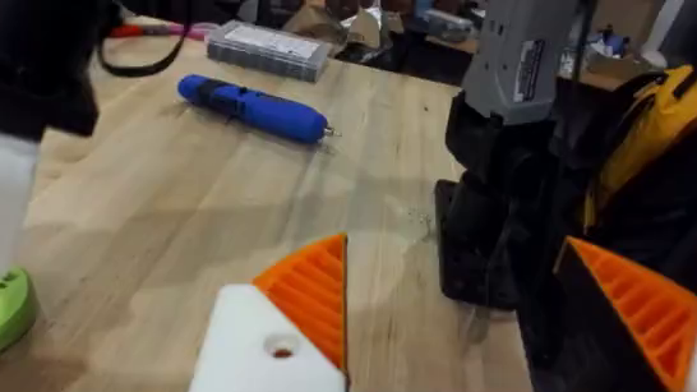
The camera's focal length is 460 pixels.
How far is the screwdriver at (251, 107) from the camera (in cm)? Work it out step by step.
Physical size ≈ 21.4 cm
Edges: (177, 87), (333, 131)
Apparent size = √((333 - 177)² + (131 - 87)²) = 162 px
Depth = focal length × physical size / apparent size = 460 × 21.4 / 162 = 60.8 cm
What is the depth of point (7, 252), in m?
0.231
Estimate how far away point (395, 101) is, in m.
0.778
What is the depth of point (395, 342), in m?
0.371
